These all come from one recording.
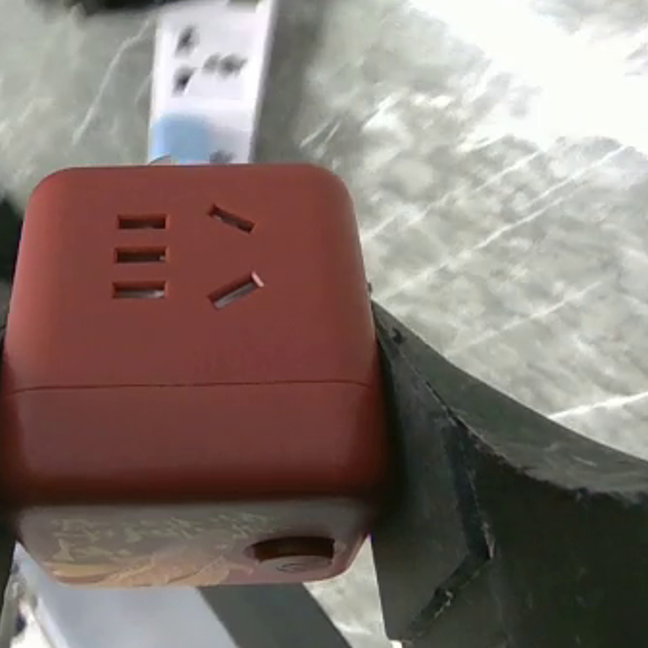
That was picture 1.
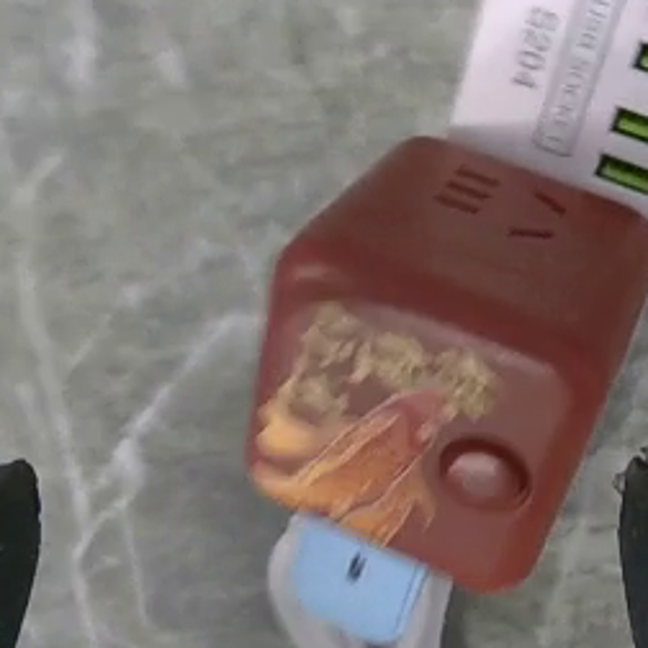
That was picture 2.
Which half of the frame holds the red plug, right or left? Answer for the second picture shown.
Right
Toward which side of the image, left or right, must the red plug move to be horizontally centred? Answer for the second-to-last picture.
Right
